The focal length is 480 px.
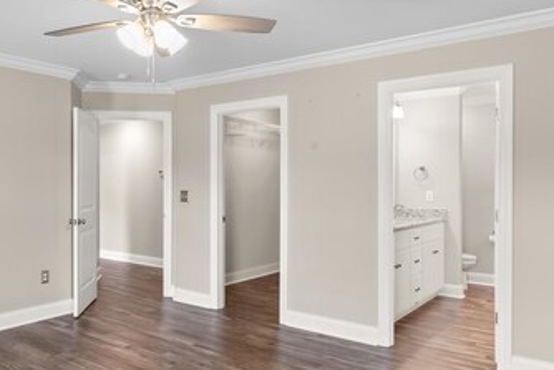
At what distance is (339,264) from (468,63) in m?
1.86

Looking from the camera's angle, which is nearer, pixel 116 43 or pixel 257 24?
pixel 257 24

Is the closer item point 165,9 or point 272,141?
point 165,9

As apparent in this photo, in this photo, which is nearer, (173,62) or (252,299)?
(173,62)

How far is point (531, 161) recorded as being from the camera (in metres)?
3.50

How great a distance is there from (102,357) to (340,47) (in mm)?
3086

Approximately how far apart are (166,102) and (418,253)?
3.11 metres

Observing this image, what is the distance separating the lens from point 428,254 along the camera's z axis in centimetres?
541

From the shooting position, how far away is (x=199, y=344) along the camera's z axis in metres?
3.86

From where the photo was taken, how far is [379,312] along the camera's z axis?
13.3 ft

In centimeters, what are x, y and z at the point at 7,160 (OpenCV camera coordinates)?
(-245, -23, 406)

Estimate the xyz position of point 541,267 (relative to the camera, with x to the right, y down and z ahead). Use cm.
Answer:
(173, 55, 347)

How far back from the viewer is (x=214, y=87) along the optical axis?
16.2 feet

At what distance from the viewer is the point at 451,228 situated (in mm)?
5994

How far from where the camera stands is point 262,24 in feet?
7.80

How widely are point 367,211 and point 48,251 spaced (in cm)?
299

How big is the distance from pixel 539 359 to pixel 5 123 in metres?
4.54

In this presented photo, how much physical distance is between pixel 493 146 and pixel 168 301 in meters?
4.61

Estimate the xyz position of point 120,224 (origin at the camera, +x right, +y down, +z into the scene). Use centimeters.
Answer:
(-260, 66, 762)

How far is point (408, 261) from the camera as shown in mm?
4831

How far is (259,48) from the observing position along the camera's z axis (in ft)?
13.1

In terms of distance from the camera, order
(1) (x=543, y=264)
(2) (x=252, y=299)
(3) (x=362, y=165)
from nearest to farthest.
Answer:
(1) (x=543, y=264)
(3) (x=362, y=165)
(2) (x=252, y=299)

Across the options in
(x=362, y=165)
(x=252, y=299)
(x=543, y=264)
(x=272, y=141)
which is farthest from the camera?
(x=272, y=141)
